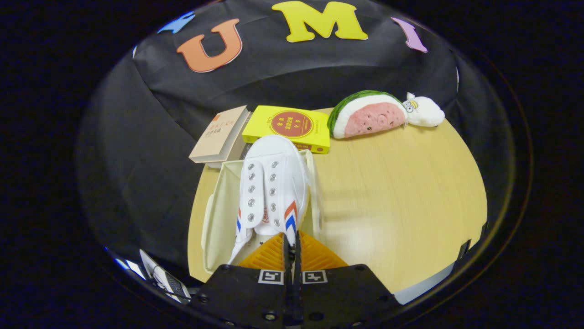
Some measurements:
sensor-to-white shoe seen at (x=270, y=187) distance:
16.0 cm.
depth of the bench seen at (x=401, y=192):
31.4 cm.
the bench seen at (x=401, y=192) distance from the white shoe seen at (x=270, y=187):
35.0 cm.
